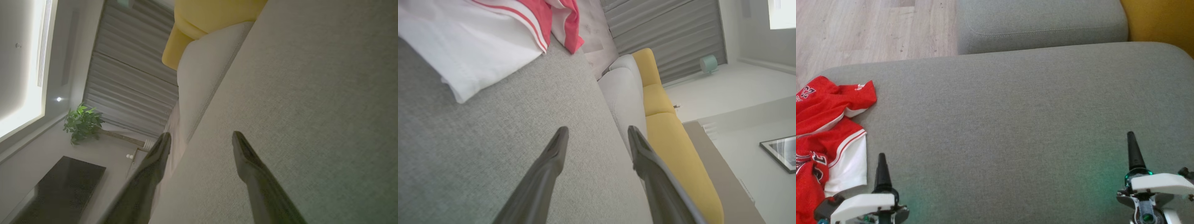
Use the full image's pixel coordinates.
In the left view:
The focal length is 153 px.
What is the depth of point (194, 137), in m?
0.436
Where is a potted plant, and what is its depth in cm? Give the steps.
Pixel: (82, 122)
Edges: (76, 144), (89, 108)
Size in pixels = sqrt((89 - 76)^2 + (144 - 108)^2) = 38 px
True size ≈ 77.8 cm
Distance = focal length * true size / size in pixels = 153 * 77.8 / 38 = 313.2 cm
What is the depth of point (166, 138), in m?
0.098
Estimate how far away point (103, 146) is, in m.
3.174
